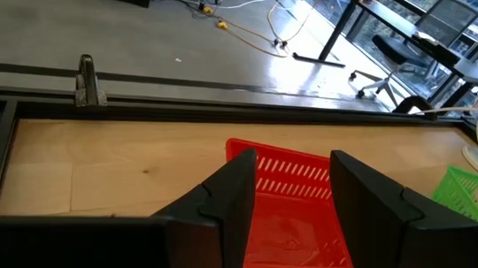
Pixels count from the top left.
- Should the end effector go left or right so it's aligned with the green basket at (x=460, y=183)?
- Right
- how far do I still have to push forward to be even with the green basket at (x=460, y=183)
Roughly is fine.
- ~22 cm
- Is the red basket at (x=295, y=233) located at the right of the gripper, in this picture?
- Yes
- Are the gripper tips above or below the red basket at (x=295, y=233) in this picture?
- Above
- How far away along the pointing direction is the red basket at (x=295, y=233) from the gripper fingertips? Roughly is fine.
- ~12 cm
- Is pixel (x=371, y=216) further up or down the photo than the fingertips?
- Down
